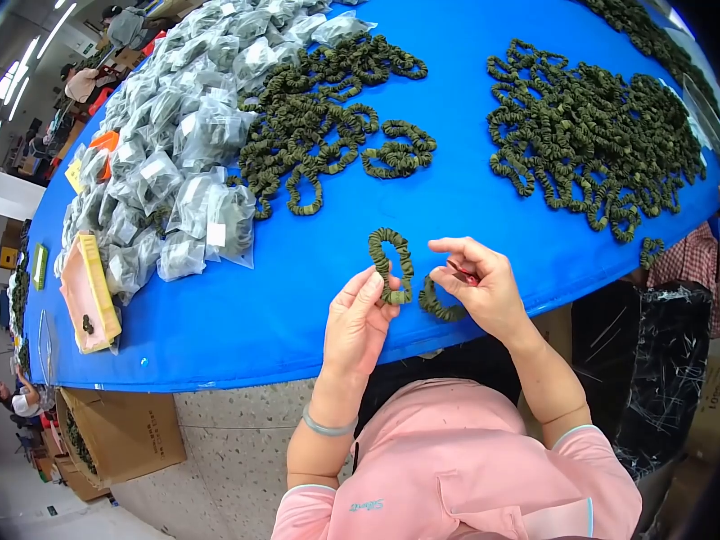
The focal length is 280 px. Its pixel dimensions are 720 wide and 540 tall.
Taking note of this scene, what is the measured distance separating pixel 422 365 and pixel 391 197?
34.0cm

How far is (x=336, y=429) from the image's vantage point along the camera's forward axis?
29.8cm

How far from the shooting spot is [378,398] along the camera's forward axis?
48.2cm

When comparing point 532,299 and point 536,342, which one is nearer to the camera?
point 536,342

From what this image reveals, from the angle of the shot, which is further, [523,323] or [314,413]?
[314,413]

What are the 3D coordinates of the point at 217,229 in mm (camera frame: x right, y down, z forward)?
(-219, -64, 383)

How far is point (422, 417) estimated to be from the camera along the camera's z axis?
343 millimetres

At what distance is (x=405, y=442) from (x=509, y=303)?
20.7 centimetres

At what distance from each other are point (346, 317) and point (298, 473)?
254mm

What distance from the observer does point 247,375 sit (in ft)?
1.257

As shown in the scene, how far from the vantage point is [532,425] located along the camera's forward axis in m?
0.367

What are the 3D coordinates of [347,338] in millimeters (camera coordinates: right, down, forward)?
(-12, 68, 267)

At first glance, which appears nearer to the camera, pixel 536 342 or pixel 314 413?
pixel 536 342

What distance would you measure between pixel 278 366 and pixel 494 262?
0.317 metres

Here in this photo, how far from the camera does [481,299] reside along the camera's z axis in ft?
0.798

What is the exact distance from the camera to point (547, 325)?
662 mm

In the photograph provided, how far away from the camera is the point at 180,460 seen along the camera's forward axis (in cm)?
117.9

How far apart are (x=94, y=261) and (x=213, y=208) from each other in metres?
0.336

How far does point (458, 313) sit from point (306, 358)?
212 mm

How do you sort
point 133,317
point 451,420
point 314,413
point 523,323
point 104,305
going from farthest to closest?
point 133,317 → point 104,305 → point 451,420 → point 314,413 → point 523,323

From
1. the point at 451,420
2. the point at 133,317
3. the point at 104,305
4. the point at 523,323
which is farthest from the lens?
the point at 133,317

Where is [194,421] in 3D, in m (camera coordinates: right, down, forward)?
(-0.977, 0.912, 1.252)

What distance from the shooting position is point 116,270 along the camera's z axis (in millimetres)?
400
